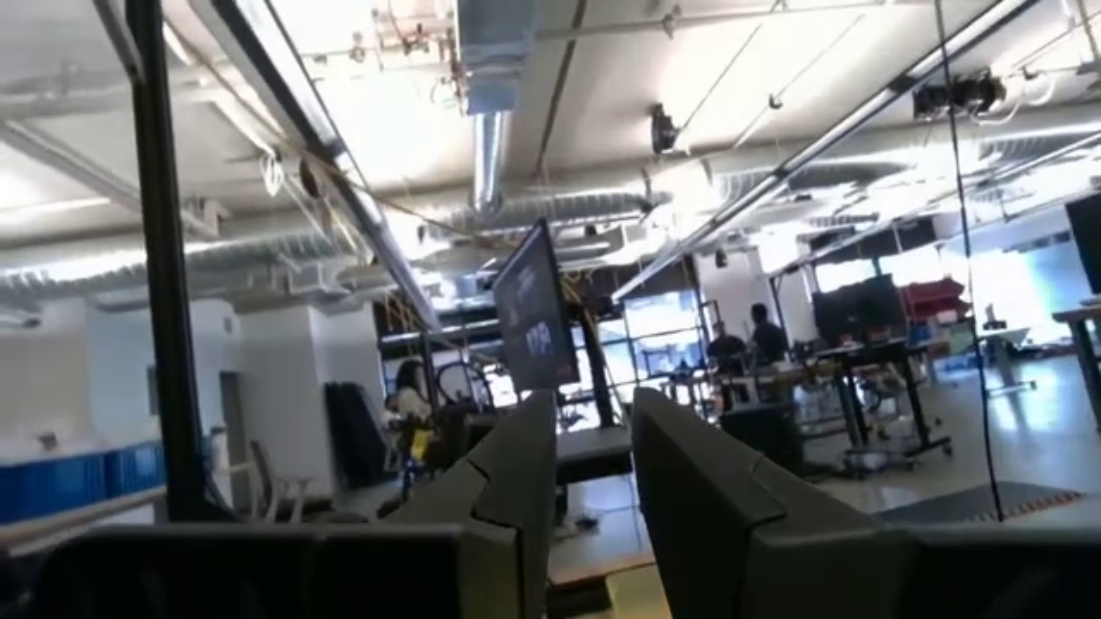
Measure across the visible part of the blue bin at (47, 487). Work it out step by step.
Actual span ≈ 17.1 cm
Edges: (48, 459), (55, 510)
Apparent span = √((55 - 48)² + (510 - 459)²) = 51 px
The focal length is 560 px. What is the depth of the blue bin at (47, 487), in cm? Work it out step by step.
Depth = focal length · actual span / apparent span = 560 · 17.1 / 51 = 187.8 cm
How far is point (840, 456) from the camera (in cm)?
433.8
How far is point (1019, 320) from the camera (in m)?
4.692
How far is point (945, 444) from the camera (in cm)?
423.7
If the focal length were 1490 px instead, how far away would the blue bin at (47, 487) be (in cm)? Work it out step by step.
Depth = focal length · actual span / apparent span = 1490 · 17.1 / 51 = 499.6 cm
